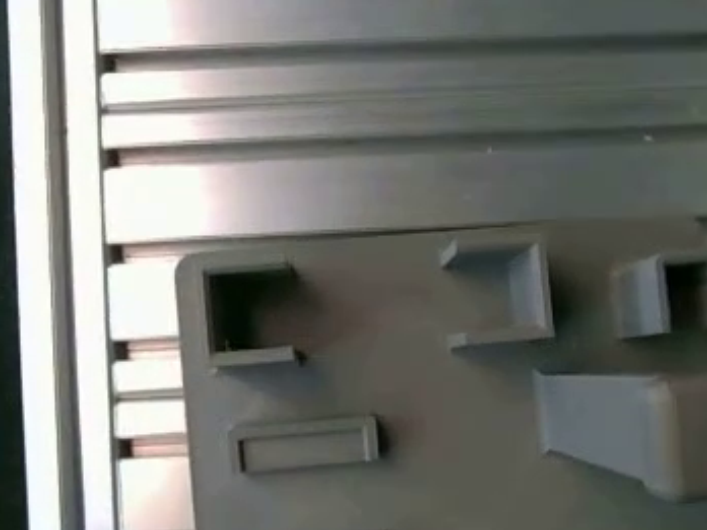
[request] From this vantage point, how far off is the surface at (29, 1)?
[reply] I'd estimate 13.5 inches.
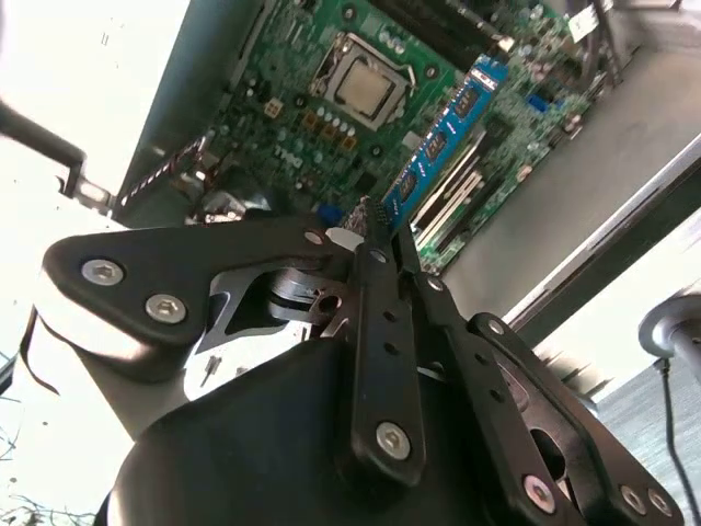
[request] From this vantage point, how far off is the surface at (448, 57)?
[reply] I'd estimate 12.9 inches.
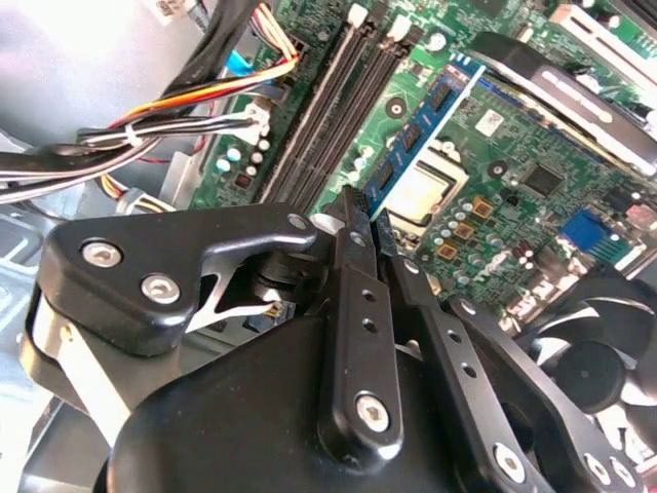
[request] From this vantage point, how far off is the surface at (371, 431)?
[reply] I'd estimate 2.4 inches.
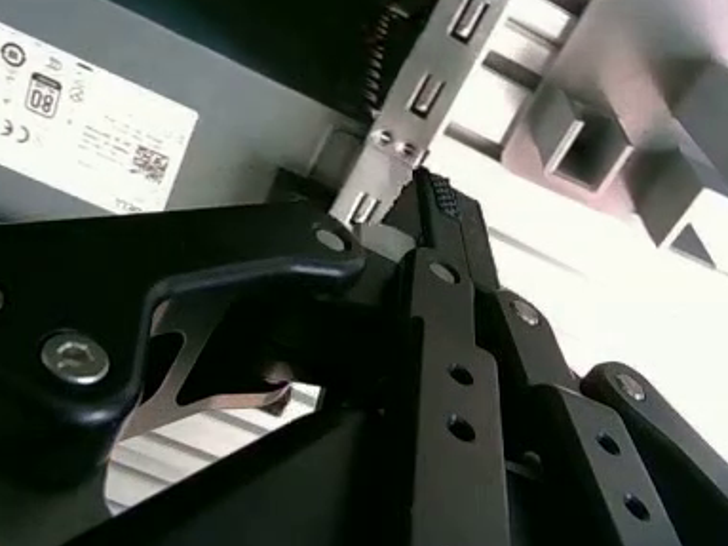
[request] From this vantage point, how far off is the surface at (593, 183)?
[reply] I'd estimate 13.4 inches.
